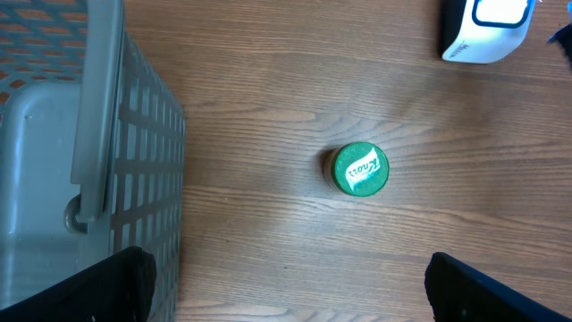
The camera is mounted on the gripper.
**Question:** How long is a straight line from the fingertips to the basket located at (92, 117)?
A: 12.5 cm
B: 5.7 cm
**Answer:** A

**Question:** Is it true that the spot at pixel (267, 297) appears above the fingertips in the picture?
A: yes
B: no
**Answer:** B

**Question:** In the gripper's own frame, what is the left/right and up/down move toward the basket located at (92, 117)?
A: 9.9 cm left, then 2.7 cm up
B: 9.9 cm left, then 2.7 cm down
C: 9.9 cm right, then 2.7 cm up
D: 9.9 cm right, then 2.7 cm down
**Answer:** A

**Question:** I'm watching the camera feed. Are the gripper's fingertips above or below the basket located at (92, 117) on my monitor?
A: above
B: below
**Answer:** B

